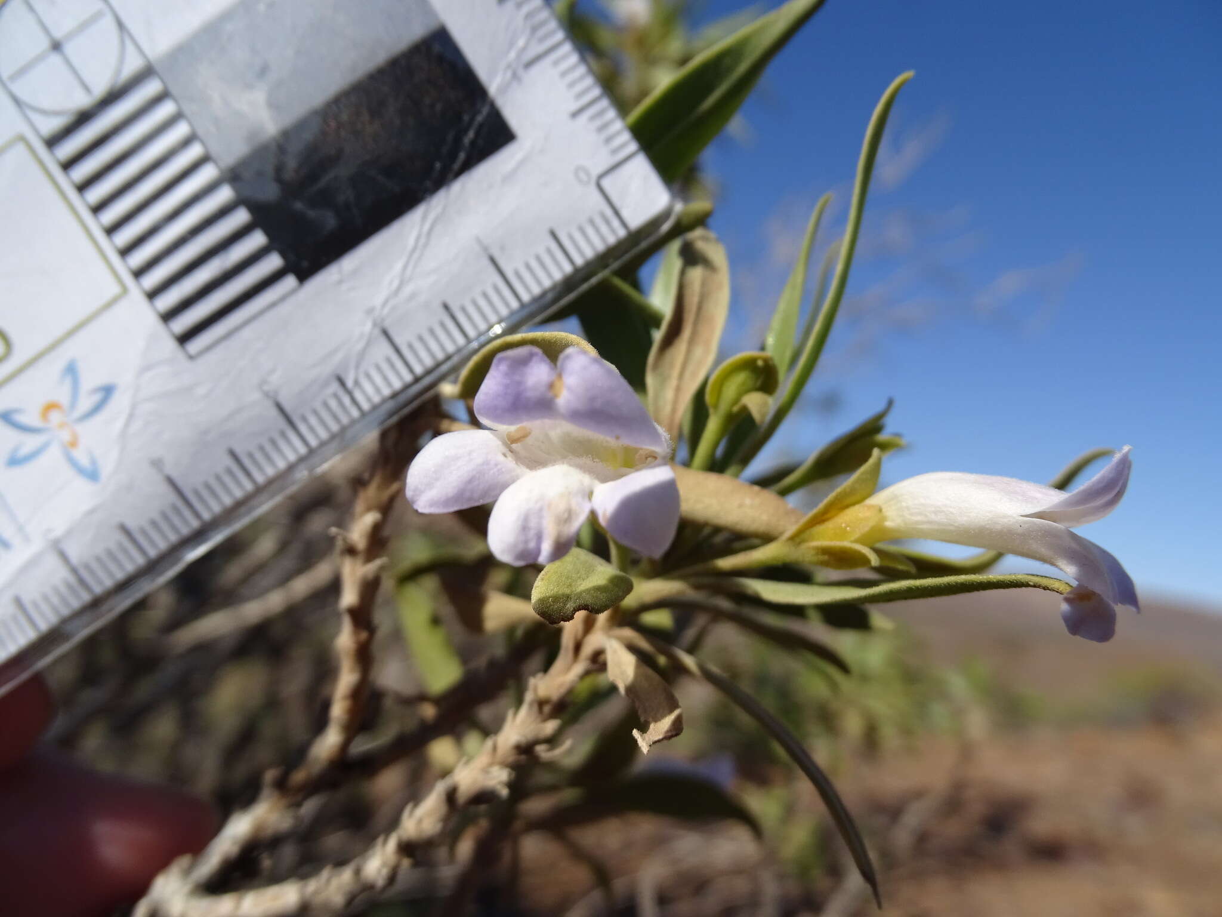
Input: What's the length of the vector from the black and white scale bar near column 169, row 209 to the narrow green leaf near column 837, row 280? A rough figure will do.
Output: around 6cm
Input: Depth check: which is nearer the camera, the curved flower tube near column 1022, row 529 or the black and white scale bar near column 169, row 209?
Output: the curved flower tube
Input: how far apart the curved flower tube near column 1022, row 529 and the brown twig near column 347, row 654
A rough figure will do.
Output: around 6cm
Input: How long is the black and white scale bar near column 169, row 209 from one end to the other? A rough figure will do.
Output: around 2cm
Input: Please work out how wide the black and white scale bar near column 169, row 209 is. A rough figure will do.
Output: around 1cm
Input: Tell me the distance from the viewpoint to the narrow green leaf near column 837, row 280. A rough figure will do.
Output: around 7cm
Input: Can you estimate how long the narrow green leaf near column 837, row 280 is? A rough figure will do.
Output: around 3cm
